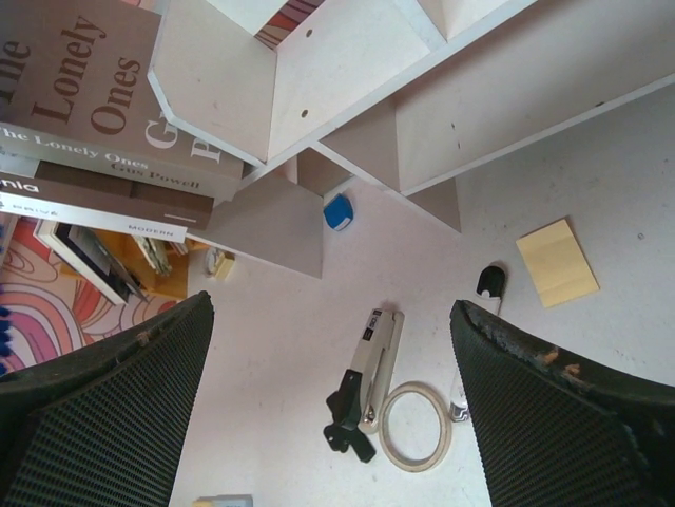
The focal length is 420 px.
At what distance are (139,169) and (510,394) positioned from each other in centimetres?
34.7

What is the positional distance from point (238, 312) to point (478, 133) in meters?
0.581

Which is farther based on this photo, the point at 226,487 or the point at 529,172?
the point at 226,487

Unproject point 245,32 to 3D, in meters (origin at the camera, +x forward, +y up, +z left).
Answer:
(0.403, 0.219, 0.089)

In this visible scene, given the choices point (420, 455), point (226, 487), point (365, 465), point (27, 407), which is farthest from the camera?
point (226, 487)

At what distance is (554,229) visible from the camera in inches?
16.40

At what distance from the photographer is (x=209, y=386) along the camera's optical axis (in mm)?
810

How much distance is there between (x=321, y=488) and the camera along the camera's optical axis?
1.784 ft

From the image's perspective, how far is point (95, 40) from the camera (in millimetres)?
350

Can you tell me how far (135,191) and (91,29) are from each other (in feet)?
0.458

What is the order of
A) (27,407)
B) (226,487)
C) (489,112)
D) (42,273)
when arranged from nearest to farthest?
1. (27,407)
2. (489,112)
3. (226,487)
4. (42,273)

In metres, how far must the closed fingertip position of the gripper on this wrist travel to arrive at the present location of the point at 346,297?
0.463

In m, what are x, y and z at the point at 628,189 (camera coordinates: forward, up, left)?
(0.387, 0.064, -0.273)

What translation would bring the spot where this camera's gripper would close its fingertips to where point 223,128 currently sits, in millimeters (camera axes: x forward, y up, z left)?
(201, 126, 94)

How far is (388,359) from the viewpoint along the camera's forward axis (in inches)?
20.30

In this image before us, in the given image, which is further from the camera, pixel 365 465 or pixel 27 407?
pixel 365 465

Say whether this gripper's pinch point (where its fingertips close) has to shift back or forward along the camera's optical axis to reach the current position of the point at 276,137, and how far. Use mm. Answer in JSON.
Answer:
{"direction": "forward", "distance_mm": 225}

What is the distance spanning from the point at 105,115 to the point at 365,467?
46.3 cm

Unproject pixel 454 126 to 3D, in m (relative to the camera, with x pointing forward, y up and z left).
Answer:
(0.400, 0.126, -0.113)

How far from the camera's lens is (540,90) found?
0.343 meters

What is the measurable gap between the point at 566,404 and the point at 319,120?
299 millimetres

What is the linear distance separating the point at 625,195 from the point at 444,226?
17.8 centimetres

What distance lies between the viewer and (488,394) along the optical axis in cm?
11.4

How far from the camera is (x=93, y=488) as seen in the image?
7.8 centimetres

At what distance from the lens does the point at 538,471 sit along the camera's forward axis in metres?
0.086

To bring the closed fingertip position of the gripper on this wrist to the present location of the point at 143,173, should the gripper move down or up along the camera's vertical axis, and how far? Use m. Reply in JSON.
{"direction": "up", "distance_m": 0.090}

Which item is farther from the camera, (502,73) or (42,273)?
(42,273)
